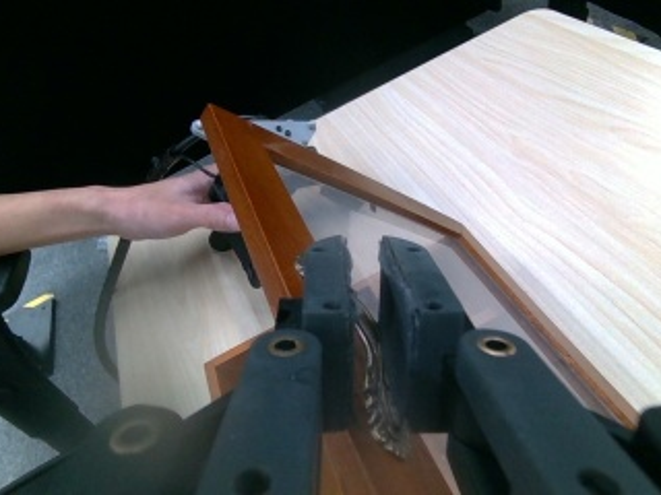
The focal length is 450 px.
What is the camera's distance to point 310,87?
1.004 m

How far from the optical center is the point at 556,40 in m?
0.511

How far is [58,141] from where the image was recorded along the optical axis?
0.784m

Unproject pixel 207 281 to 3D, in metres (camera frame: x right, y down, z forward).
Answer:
(-0.118, 0.033, 0.429)

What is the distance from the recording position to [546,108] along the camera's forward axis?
0.446 meters

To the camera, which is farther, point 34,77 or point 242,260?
point 34,77

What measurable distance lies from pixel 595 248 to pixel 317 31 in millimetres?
781

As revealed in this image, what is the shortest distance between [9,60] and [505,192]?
0.748 m

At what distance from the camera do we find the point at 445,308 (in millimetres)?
79

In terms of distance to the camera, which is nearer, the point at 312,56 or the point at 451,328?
the point at 451,328

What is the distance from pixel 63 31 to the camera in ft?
2.281

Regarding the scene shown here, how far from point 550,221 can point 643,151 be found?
107 millimetres

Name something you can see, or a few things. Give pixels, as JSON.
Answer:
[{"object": "clear pane", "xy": [354, 223]}]

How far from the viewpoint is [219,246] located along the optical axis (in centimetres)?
44.2

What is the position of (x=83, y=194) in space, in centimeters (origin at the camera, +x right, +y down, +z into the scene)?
(-20.3, -4.3, 36.4)

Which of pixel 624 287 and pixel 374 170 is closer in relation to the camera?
pixel 624 287

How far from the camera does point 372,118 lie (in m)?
0.517

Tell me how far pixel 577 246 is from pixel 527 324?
10.0cm
